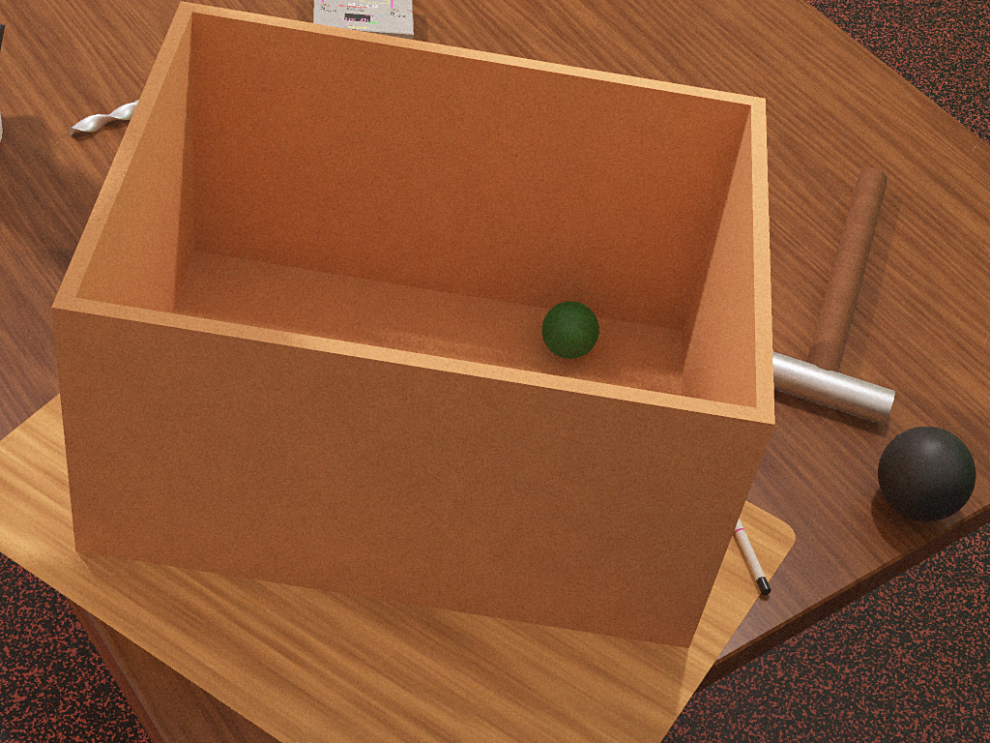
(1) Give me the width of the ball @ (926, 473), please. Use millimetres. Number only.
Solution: 65
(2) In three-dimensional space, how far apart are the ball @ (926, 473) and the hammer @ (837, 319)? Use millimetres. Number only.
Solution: 182
